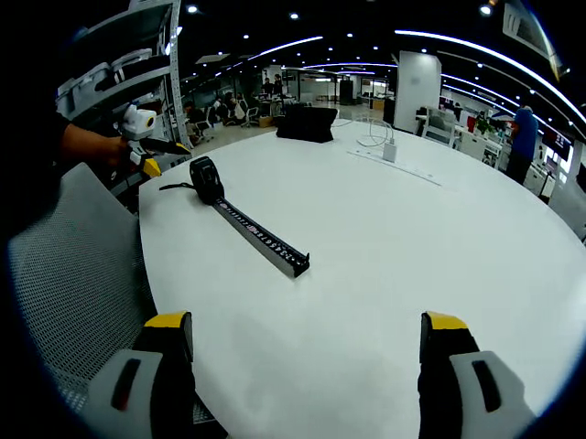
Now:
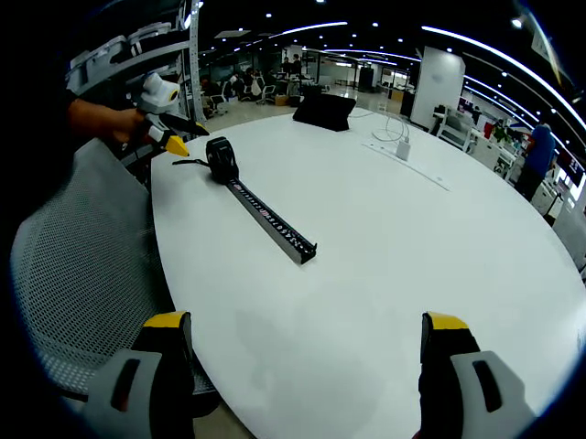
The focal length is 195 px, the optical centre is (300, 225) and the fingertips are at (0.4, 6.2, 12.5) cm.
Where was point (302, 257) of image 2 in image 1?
[295, 270]
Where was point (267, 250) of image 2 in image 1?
[258, 266]
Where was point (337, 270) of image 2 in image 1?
[333, 279]
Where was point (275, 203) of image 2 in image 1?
[261, 218]
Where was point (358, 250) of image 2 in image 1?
[353, 255]
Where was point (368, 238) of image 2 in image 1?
[363, 242]
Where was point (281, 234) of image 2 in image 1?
[271, 248]
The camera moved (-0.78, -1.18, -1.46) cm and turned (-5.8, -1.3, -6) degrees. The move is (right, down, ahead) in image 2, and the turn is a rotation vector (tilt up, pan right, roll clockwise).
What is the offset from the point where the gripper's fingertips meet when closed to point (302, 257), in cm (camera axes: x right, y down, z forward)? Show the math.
In image 1: (295, 270)
Lens distortion: small
Corrected for the turn = (295, 270) rotated by (5.8, 1.3, 6) degrees = (296, 249)
Parallax in y = 249 - 257 = -8 px, too small to triangulate
Estimated depth ≈ 23.3 cm
Right of the camera ≈ 0.3 cm
Down from the camera ≈ 4.0 cm
Offset = (right, down, depth) - fingertips = (0.3, 4.0, 23.3) - (0.4, 6.2, 12.5) = (-0.1, -2.2, 10.8) cm
If I closed now, would that point be between the fingertips? no
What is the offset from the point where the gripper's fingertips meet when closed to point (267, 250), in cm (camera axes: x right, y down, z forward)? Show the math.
In image 1: (258, 266)
Lens distortion: small
Corrected for the turn = (258, 266) rotated by (5.8, 1.3, 6) degrees = (260, 241)
Parallax in y = 241 - 250 = -9 px, too small to triangulate
Estimated depth ≈ 25.4 cm
Right of the camera = (x - centre x) × depth / focal length = (267 - 300) × 25.4 / 195 = -4.3 cm
Down from the camera = (y - centre y) × depth / focal length = (250 - 225) × 25.4 / 195 = 3.3 cm
Offset = (right, down, depth) - fingertips = (-4.3, 3.3, 25.4) - (0.4, 6.2, 12.5) = (-4.7, -2.9, 12.9) cm
If I closed now, would that point be between the fingertips? no
